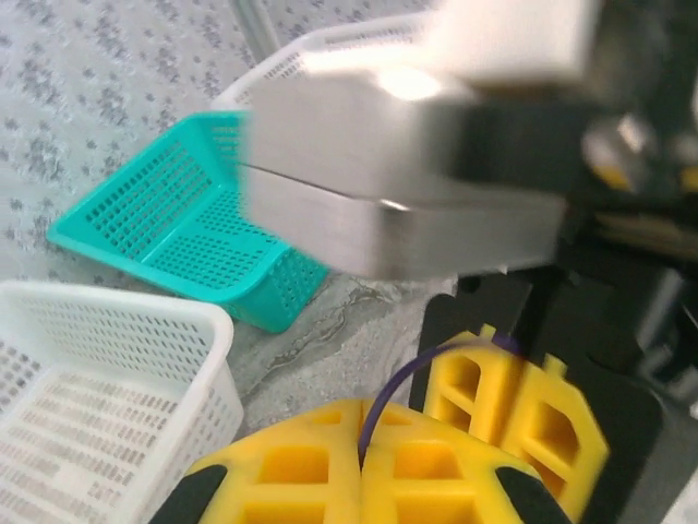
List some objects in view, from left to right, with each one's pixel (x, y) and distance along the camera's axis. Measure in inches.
white plastic basket: [107, 397]; 16.5 in
teal plastic basket: [170, 218]; 23.6 in

